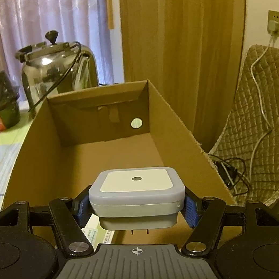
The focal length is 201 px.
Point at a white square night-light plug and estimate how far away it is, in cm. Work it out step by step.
Location: (137, 193)
Opposite edges: (90, 201), (184, 196)
Size in pixels = √((184 − 90)² + (201 − 196)²) = 94 px
Actual size ≈ 4.9 cm
Depth = focal length × actual size ÷ size in pixels = 201 × 4.9 ÷ 94 = 10.5 cm
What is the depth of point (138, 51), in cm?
64.7
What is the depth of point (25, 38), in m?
1.174
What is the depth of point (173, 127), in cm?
28.1
